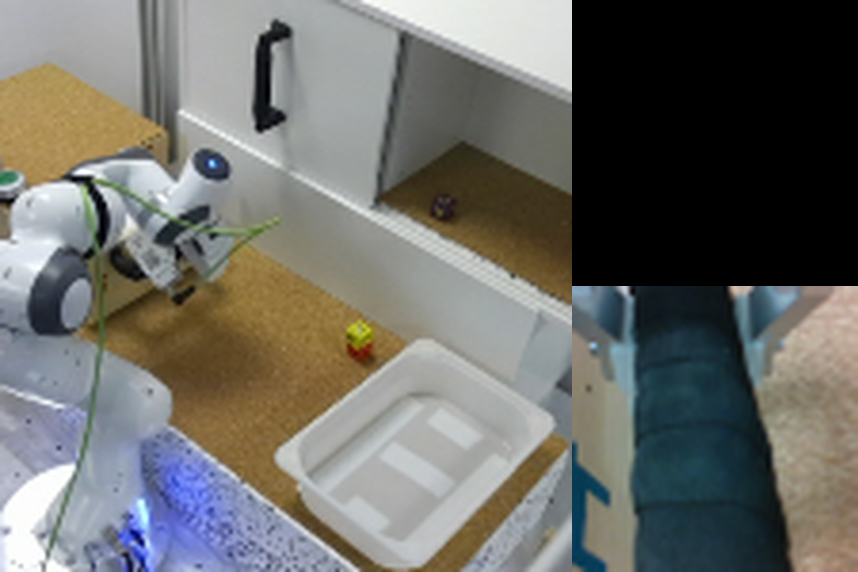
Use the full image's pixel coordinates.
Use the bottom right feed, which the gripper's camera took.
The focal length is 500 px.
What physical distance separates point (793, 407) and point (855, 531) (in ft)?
0.285

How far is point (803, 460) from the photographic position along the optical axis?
0.284 metres

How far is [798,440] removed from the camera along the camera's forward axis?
292 mm

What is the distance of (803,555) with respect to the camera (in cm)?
25.4

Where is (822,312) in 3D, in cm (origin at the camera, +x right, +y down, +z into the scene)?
(7.2, -7.9, 34.0)

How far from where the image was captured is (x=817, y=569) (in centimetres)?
24.8

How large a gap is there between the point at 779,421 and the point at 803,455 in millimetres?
29

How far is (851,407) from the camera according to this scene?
29.2 centimetres

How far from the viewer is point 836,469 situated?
274mm

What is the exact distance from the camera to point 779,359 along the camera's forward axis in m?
0.331

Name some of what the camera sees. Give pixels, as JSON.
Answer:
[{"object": "dark strip", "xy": [693, 469]}]

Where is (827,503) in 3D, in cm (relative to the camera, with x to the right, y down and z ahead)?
(5.9, 3.9, 26.5)

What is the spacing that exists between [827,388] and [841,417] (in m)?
0.023

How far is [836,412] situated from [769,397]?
44 millimetres

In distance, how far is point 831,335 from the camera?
0.325 meters
